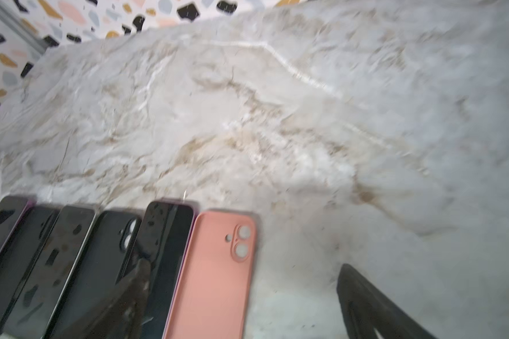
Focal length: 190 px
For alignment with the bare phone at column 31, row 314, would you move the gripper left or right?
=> Left.
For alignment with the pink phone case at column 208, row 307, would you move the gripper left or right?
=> Left.
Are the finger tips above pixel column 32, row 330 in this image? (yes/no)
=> Yes.
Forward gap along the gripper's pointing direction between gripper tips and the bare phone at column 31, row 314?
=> About 2.9 in.
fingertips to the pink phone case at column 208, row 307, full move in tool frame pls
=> 1.3 in left; 4.8 in down; 2.1 in forward.
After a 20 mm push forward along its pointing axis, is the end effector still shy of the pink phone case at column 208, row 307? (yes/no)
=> Yes.
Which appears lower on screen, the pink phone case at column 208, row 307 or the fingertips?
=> The pink phone case at column 208, row 307.
